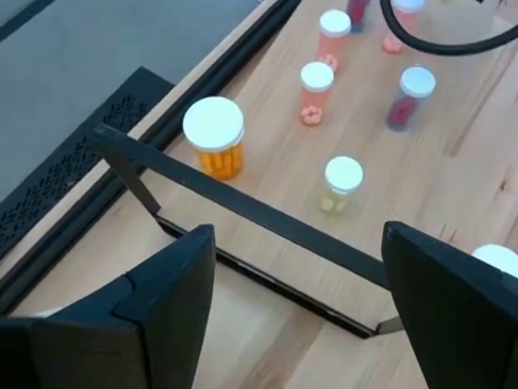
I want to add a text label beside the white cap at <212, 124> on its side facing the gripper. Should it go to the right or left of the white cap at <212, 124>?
Right
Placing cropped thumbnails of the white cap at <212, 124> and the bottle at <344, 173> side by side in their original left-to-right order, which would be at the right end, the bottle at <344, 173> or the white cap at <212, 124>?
The bottle
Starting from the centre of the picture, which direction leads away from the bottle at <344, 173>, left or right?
Left
